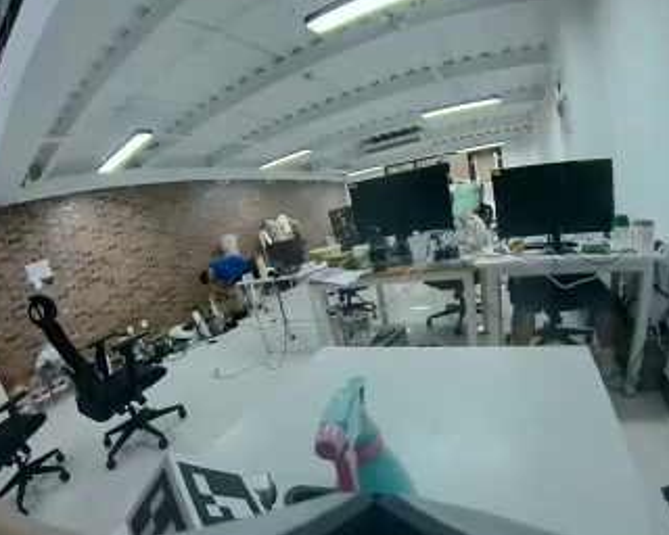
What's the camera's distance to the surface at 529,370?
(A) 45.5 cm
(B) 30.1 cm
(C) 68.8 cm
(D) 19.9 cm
A
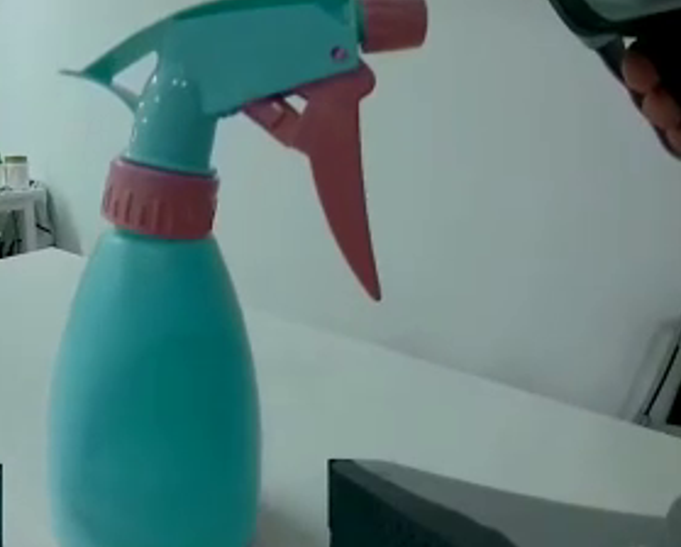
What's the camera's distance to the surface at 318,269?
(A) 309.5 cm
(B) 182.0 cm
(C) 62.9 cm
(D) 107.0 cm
D
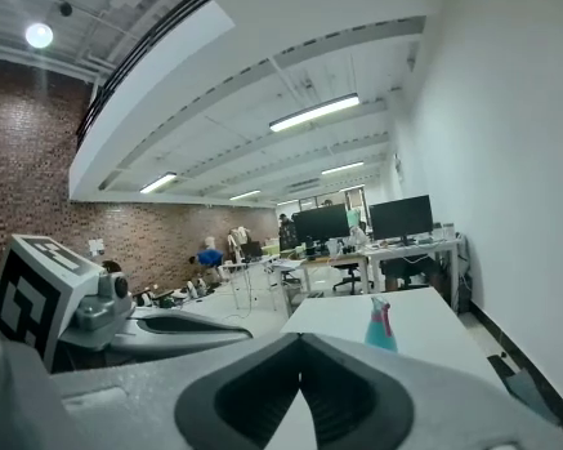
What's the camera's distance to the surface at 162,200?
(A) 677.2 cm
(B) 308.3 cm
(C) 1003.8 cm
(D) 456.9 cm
D
